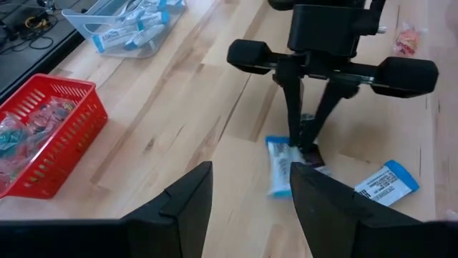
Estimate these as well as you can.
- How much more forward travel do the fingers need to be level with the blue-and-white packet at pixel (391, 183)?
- 0.089 m
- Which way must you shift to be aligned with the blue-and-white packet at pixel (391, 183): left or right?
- right
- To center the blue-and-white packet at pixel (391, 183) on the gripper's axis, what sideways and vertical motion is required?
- 0.140 m right and 0.064 m down
